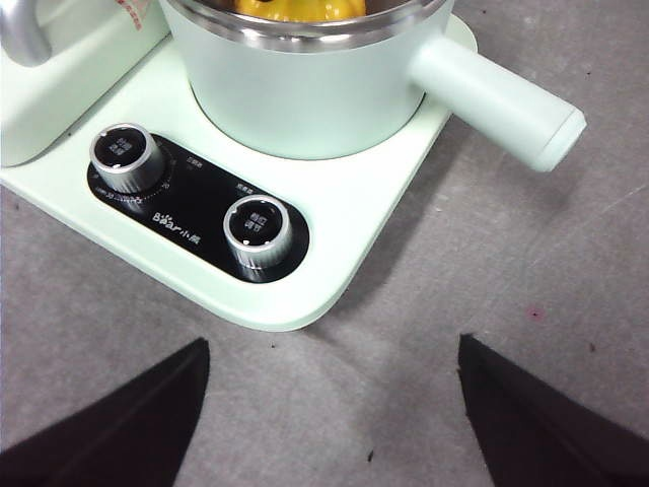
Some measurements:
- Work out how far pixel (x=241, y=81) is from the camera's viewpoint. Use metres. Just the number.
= 0.221
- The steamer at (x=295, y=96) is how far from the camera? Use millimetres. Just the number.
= 221
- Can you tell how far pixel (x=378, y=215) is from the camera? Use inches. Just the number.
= 10.0
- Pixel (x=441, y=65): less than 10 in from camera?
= Yes.
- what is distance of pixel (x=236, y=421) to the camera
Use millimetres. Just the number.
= 258
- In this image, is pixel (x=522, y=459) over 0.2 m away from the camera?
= No.
